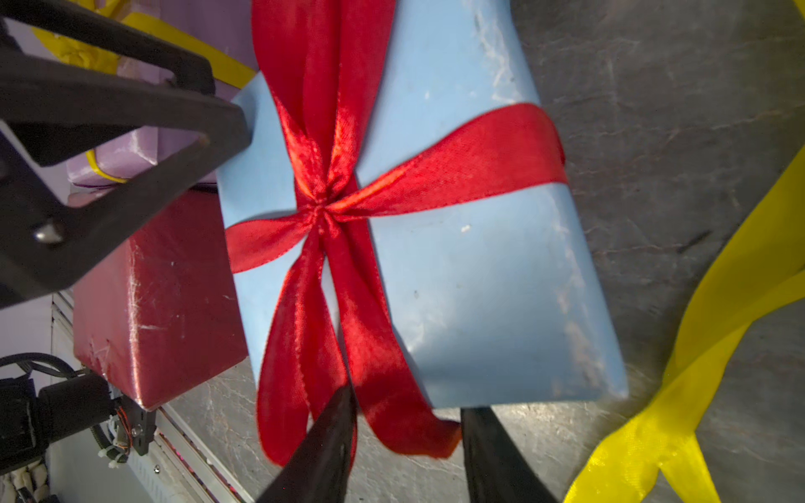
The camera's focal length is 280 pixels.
(1) Estimate how far the light blue box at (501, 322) sits to the left or right of the gripper tips. Give it in centimeters.
Solution: 2.3 centimeters right, roughly.
(2) Tell me how much farther the gripper must advance to line up with the red ribbon. Give it in centimeters.
Solution: 3.9 centimeters along the approach axis.
(3) The red ribbon sideways from the fingers: how far? Give it in centimeters.
Solution: From here, 2.6 centimeters left.
(4) Given the wrist camera frame, should the end effector be moved up or down to point directly at the light blue box?
Solution: That's a move up.
(5) Say whether I should move up or down, in my camera's view, to point at the red ribbon.
Solution: It's up.
